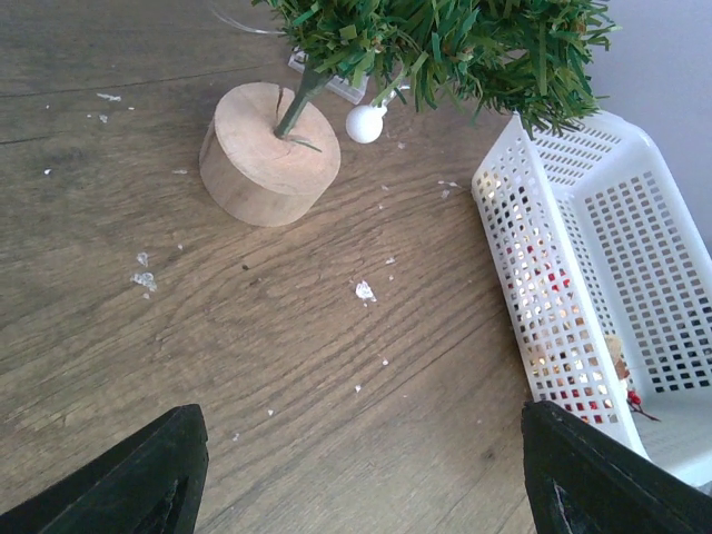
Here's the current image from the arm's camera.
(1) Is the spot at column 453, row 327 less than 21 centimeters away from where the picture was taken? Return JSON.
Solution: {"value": false}
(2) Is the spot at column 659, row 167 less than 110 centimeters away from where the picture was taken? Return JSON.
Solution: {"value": true}
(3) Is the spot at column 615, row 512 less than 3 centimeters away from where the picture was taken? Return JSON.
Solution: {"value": false}
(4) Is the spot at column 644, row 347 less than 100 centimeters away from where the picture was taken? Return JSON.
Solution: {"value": true}
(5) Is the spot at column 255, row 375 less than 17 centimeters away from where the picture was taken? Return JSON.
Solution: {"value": false}
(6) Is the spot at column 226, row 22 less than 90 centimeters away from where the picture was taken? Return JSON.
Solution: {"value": true}
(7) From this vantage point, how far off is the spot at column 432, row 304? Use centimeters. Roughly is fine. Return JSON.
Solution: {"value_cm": 39}
